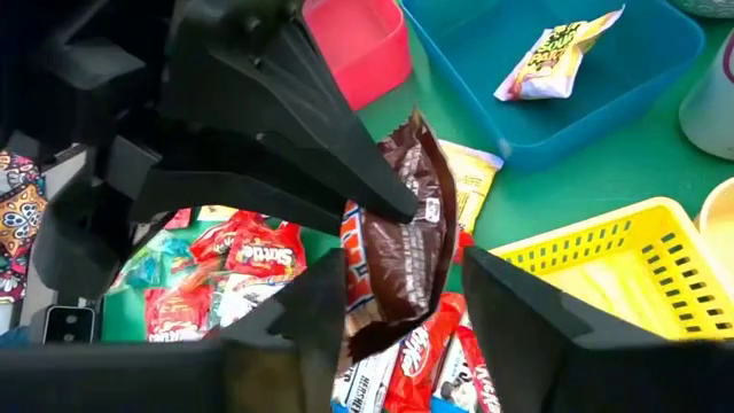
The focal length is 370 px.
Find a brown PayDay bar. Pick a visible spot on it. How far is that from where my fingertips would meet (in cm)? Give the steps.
Where the fingertips would meet: pixel (401, 270), depth ≈ 10.9 cm
Brown PayDay bar: pixel (398, 252), depth ≈ 10.4 cm
Ahead = object depth - fingertip depth = 10.4 - 10.9 = -0.5 cm
Right of the fingertips ≈ -0.1 cm
Down from the fingertips ≈ -0.6 cm
Distance = √(ahead² + right² + down²) = √((-0.5)² + (-0.1)² + (-0.6)²) = 0.8 cm
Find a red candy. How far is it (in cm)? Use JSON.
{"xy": [424, 343], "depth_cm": 26.1}
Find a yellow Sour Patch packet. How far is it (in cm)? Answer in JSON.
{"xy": [541, 78], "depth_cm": 27.1}
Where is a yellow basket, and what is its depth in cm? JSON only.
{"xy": [627, 259], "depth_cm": 24.5}
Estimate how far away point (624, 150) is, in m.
0.27
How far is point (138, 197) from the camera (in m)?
0.12
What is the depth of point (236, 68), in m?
0.09
